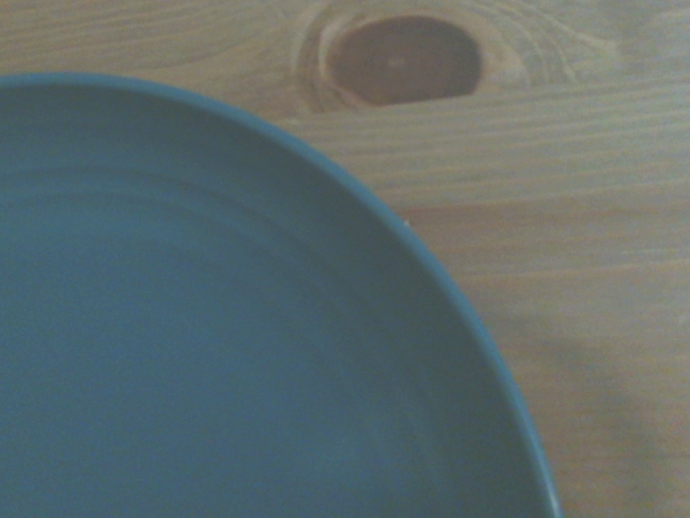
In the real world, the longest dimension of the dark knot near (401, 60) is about 1.2 inches.
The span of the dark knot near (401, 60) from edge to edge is 0.7 inches.
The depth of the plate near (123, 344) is 6.4 inches.
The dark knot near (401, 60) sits 6.5 inches from the camera.
